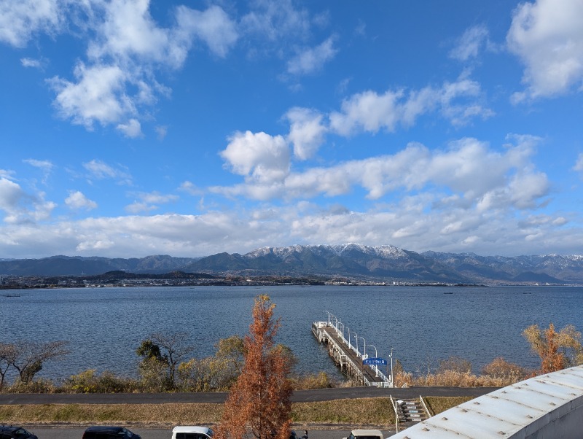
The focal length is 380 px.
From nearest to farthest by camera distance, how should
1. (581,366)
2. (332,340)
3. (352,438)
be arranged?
1. (581,366)
2. (352,438)
3. (332,340)

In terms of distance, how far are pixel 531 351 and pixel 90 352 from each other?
220ft

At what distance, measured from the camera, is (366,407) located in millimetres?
23156

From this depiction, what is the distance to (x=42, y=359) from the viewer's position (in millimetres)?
35500

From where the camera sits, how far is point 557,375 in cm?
1017

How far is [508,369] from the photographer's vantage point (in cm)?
4262

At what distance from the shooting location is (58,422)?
71.8 ft

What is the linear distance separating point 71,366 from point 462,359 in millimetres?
52113

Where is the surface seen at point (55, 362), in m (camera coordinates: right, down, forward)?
(-30.34, 18.37, 49.34)

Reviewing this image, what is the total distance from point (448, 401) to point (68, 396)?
81.3 ft

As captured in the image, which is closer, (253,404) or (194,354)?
(253,404)

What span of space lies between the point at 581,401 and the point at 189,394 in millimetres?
23590

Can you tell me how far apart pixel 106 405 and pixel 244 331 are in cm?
5416

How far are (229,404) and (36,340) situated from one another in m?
74.4

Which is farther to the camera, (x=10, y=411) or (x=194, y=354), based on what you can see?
(x=194, y=354)

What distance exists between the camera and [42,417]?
73.3ft

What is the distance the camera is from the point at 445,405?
23.8m

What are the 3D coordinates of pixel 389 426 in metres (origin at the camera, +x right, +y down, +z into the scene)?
(5.48, 11.55, 21.50)

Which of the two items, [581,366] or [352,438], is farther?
[352,438]

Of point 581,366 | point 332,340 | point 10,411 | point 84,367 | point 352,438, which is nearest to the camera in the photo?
point 581,366

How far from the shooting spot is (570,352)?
5366 cm

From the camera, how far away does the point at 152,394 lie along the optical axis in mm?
26109

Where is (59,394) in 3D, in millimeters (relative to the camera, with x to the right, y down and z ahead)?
(-15965, 12005, 26453)
